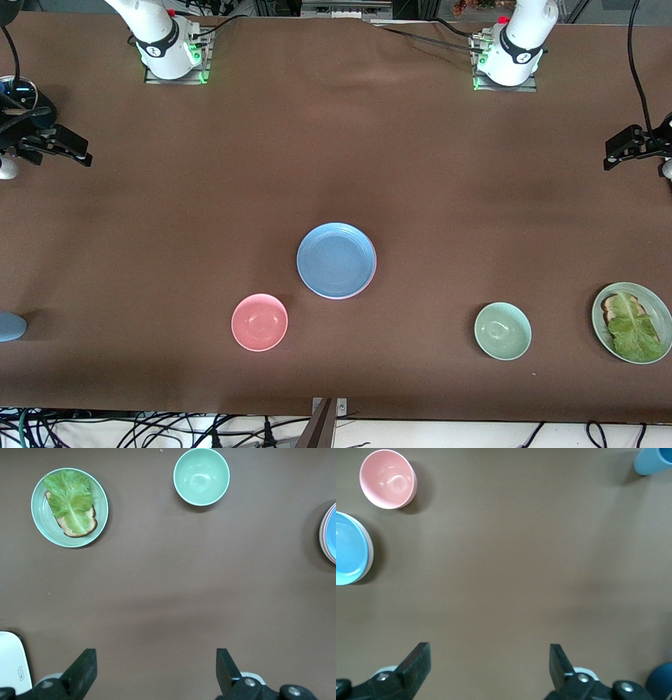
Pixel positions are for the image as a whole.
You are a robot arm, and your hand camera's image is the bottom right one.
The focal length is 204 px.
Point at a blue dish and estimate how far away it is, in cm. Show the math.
Location: (347, 547)
Edges: (354, 518), (354, 582)
Size in the image = 582 - 518 = 64 px
Actual size ≈ 17.1 cm
Distance from the camera = focal length * actual size / size in the image = 204 * 17.1 / 64 = 54.5 cm
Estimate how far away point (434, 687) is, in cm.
63.6
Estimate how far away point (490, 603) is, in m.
0.58
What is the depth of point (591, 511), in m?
0.52
